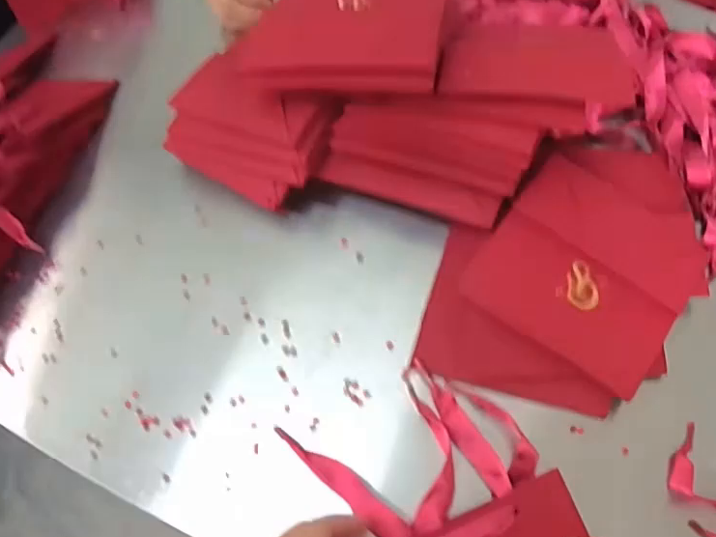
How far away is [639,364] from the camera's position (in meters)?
0.355

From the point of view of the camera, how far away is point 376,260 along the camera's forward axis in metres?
0.445

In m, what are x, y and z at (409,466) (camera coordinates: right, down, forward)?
(0.032, 0.126, 0.364)

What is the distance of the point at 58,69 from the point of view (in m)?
0.687

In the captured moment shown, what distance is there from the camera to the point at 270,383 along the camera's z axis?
41.2 centimetres

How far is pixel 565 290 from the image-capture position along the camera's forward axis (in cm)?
38.4

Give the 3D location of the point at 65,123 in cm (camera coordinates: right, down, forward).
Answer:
(-29.9, -15.7, 53.9)

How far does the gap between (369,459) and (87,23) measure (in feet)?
2.207

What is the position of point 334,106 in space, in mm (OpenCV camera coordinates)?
(-20, -122, 436)

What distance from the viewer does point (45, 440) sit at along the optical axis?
420 mm

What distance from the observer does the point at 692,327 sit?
1.315 feet

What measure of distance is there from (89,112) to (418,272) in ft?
1.287

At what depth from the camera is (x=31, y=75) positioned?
62.5 cm

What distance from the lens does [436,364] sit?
39.5 cm
